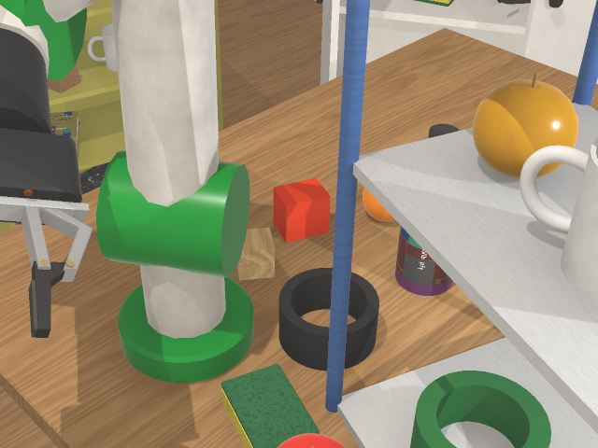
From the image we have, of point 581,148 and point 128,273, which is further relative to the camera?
point 128,273

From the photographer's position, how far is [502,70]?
4.322 feet

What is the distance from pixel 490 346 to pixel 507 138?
1.072 feet

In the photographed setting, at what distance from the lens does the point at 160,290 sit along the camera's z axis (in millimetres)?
741

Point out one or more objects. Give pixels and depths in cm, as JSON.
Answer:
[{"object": "block", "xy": [301, 209], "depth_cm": 92.7}]

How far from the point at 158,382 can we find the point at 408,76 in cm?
71.9

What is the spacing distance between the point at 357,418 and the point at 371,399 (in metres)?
0.026

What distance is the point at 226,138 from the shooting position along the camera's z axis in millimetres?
1133

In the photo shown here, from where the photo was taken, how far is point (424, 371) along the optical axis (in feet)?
2.550

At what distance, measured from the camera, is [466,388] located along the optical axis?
27.64 inches

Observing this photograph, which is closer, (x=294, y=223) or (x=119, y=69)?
(x=119, y=69)

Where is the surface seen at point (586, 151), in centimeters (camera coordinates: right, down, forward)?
(21.3, -5.4, 60.3)

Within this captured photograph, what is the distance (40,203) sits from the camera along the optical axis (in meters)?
0.497

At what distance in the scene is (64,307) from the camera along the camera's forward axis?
2.803 feet

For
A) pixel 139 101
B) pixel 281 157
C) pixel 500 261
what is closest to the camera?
pixel 500 261

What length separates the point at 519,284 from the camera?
48.2cm

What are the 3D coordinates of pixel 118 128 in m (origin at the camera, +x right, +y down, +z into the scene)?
(-0.442, -0.234, 1.990)

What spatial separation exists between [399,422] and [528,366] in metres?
0.149
